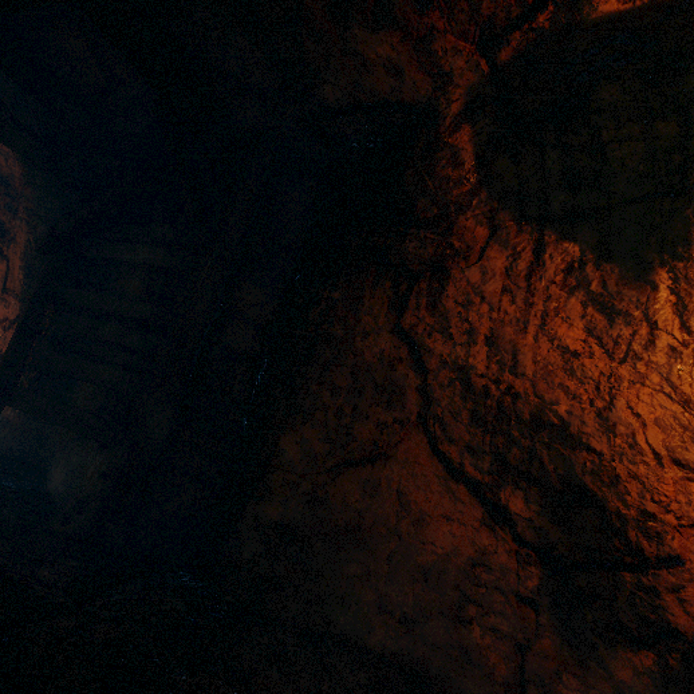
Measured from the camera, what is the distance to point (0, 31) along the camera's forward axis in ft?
14.4

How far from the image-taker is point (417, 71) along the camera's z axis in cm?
347

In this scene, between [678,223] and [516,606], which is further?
[516,606]

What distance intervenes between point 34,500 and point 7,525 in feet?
3.22

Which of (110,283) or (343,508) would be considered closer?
(343,508)

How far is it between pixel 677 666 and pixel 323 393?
308cm

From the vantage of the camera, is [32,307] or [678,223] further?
[32,307]

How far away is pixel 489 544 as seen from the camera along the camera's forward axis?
11.2ft

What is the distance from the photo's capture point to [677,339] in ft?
10.1

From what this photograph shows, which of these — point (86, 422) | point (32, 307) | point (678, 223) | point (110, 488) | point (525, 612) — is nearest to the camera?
point (678, 223)

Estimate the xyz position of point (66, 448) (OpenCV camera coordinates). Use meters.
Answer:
(-3.44, 1.24, 5.21)

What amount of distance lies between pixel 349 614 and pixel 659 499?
92.3 inches

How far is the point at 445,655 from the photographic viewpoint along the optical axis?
326 cm

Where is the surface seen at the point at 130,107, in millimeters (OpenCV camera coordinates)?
(-2535, -2808, 4950)

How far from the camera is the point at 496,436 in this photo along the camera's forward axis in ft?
11.5

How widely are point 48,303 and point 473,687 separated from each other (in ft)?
19.9

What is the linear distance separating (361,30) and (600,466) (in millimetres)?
3684

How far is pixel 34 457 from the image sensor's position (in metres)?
5.69

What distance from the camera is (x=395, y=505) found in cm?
362

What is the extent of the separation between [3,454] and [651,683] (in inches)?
286

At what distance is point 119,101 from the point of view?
4.89 m

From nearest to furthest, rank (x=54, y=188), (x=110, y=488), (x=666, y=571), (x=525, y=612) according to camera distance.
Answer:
(x=666, y=571)
(x=525, y=612)
(x=110, y=488)
(x=54, y=188)

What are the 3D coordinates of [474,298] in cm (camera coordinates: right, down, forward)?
(111, -43, 373)
